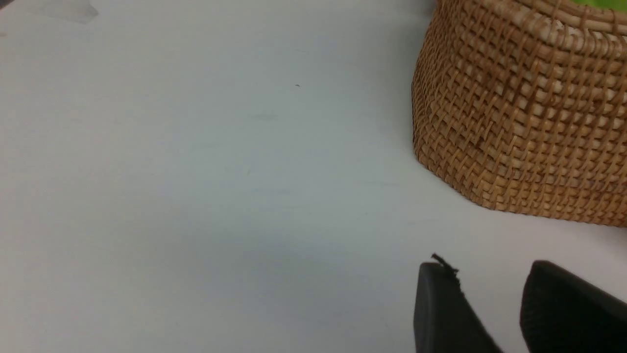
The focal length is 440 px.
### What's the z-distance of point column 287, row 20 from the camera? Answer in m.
0.424 metres

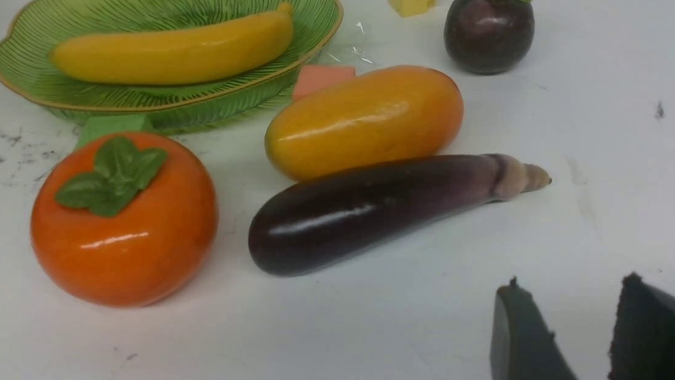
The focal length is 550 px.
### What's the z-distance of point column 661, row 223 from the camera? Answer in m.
0.283 metres

